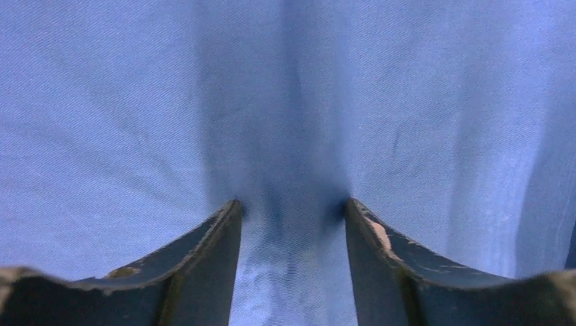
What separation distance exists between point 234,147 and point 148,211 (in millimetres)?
51

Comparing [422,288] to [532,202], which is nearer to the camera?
[422,288]

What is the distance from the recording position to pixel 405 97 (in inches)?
5.15

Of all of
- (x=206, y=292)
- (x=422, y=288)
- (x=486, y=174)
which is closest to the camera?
(x=422, y=288)

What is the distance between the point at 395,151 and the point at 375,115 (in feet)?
0.06

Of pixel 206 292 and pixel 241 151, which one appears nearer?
pixel 206 292

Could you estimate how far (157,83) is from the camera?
132 mm

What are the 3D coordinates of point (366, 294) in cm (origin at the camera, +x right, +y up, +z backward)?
(2.4, -4.0, -9.9)

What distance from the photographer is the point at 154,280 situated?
6.4cm

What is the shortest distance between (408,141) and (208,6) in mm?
94

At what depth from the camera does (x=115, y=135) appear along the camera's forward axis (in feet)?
0.46

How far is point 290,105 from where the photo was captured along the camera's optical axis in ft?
0.43

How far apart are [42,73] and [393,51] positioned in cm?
13.7

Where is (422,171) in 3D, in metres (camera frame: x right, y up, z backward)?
(0.058, -0.004, -0.141)

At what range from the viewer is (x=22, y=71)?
0.13m

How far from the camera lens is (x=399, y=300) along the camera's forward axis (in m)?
0.07

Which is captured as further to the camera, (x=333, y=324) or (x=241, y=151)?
(x=333, y=324)

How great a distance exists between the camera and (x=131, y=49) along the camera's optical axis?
128 millimetres

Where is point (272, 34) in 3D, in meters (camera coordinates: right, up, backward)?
(-0.006, 0.048, -0.124)

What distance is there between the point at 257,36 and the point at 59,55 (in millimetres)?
77

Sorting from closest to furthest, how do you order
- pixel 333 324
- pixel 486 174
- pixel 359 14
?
pixel 359 14
pixel 486 174
pixel 333 324

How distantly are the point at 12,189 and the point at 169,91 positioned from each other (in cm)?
8.7

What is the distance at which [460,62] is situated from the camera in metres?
0.13
